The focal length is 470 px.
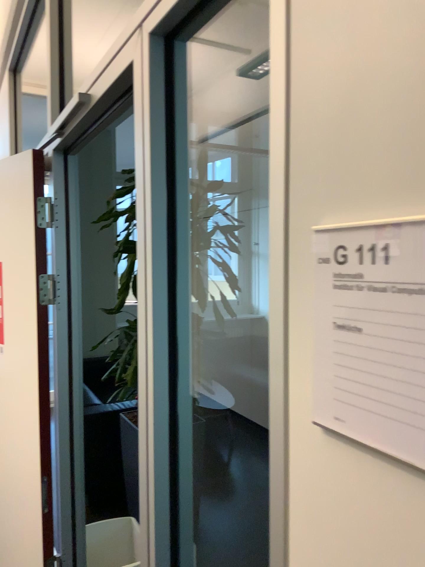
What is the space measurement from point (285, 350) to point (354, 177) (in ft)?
0.70

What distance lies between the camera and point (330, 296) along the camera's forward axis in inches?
19.1

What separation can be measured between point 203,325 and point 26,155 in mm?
1229

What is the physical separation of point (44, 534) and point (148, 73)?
1814mm

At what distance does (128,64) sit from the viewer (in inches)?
40.7

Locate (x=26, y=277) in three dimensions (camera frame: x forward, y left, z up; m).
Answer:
(1.93, 0.76, 0.00)

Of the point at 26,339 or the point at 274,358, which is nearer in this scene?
the point at 274,358

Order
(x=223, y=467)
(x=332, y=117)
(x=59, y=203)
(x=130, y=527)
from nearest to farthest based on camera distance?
(x=332, y=117)
(x=59, y=203)
(x=130, y=527)
(x=223, y=467)

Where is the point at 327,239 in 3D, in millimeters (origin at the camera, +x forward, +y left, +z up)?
(482, -119, 39)

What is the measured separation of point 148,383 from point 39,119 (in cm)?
320

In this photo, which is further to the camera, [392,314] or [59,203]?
[59,203]

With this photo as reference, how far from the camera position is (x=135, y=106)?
1.01 meters

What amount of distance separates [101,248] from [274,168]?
448cm

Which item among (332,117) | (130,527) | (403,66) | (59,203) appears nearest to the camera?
(403,66)

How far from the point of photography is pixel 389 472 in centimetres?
43

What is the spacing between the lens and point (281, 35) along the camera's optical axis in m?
0.55

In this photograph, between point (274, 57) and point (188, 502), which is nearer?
point (274, 57)

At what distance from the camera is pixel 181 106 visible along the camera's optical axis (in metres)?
0.95

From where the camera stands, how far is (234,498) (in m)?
3.26

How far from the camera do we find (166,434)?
0.98m

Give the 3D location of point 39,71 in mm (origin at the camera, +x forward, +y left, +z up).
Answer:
(3381, 1236, 1485)

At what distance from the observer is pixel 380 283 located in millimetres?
426

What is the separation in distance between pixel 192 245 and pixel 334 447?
7.48 ft
